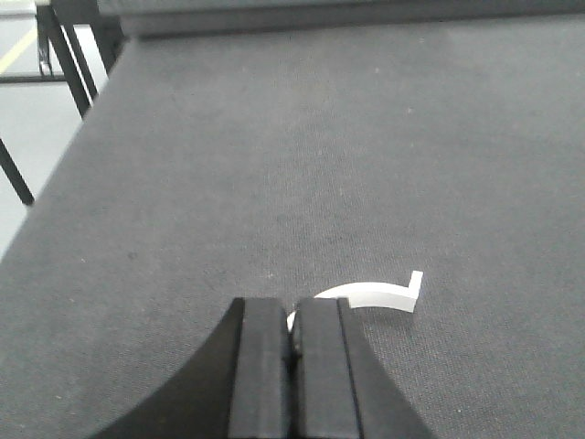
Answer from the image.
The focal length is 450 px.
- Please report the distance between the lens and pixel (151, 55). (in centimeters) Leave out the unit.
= 74.3
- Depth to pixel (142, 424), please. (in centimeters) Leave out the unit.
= 6.8
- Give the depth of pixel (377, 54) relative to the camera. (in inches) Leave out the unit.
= 27.6
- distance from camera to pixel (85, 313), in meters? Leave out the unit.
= 0.370
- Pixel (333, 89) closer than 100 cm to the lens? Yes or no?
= Yes
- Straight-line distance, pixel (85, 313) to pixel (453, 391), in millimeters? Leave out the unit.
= 285
